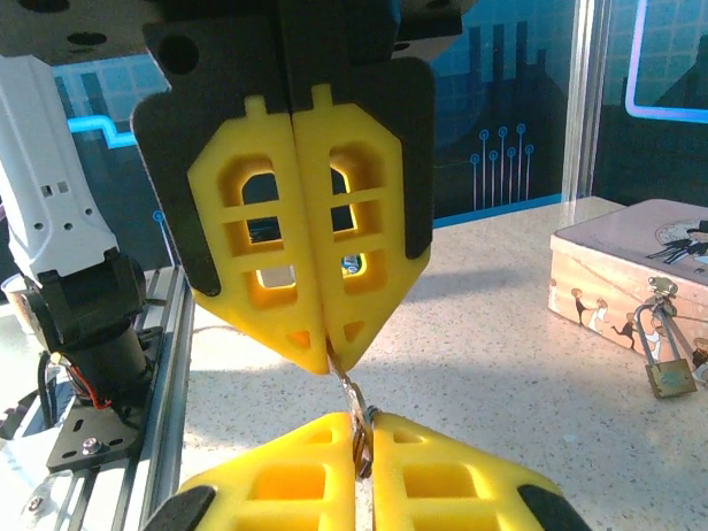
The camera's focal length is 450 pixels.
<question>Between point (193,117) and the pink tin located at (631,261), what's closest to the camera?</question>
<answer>Point (193,117)</answer>
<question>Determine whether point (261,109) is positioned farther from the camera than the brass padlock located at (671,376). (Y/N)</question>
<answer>N</answer>
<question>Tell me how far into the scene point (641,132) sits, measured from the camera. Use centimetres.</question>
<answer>Around 73 cm</answer>
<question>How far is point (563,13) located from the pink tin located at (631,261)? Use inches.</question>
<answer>Around 23 in</answer>
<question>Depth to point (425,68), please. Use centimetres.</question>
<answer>Around 8 cm</answer>
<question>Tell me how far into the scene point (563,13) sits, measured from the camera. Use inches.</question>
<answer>Around 30 in</answer>
